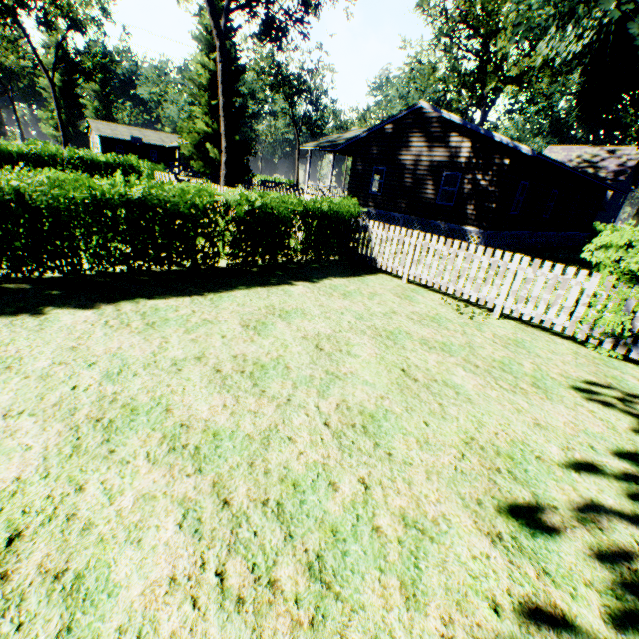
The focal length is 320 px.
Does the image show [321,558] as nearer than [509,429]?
Yes

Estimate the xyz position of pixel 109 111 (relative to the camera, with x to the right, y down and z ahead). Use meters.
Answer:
(-50.08, -49.60, 76.12)

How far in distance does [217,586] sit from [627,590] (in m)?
2.72

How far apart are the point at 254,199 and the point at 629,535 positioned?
7761mm

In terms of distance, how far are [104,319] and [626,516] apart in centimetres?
636

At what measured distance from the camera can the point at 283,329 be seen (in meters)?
5.18

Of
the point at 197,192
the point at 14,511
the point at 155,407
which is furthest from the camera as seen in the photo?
the point at 197,192

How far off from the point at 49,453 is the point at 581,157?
202 feet

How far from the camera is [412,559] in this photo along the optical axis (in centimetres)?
218

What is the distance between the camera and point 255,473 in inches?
104

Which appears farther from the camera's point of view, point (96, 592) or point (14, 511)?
point (14, 511)

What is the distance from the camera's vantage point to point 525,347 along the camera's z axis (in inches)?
226

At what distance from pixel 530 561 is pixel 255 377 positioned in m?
2.97

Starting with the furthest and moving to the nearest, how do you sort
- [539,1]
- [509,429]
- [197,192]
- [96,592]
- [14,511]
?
[539,1] → [197,192] → [509,429] → [14,511] → [96,592]

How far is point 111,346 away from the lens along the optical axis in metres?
4.10

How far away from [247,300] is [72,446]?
3.86m

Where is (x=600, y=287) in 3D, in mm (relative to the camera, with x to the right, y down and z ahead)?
(4969, -574, 5648)

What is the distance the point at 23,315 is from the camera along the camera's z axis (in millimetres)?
4570

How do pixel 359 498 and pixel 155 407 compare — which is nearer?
pixel 359 498

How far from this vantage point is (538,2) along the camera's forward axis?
1544 centimetres

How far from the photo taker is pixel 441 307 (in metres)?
7.28

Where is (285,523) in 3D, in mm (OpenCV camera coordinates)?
(-247, 1467, 2295)

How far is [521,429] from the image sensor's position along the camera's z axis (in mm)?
3600
